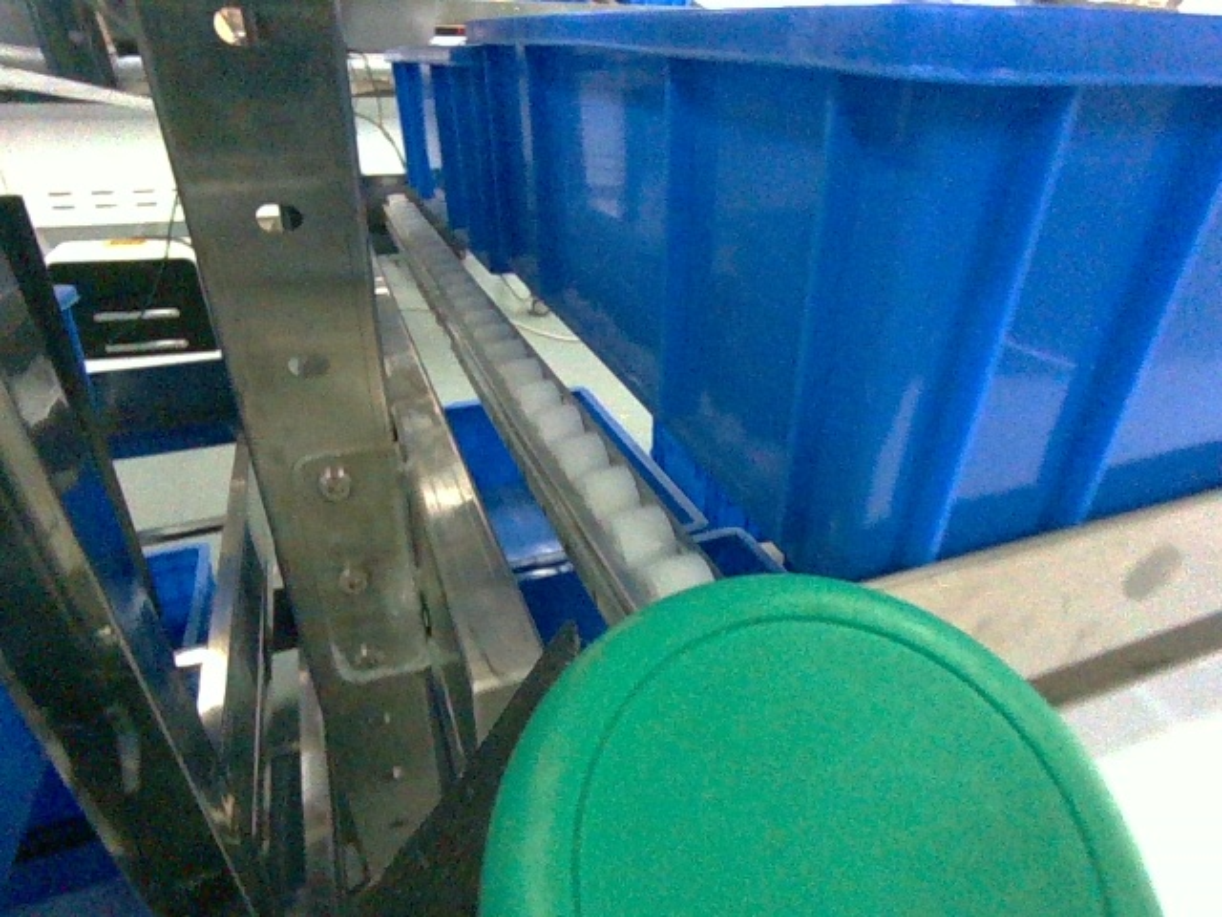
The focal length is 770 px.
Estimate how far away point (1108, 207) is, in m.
0.192
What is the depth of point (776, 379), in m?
0.253
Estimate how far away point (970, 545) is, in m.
0.249
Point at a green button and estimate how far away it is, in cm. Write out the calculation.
Position in the image: (810, 763)
Edge pixels: (516, 746), (1081, 746)
Size in the image = 1081 − 516 = 565 px
Physical size ≈ 5.1 cm
Depth = focal length × physical size ÷ size in the image = 770 × 5.1 ÷ 565 = 7.0 cm
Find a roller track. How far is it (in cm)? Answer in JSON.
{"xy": [573, 461], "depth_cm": 36.0}
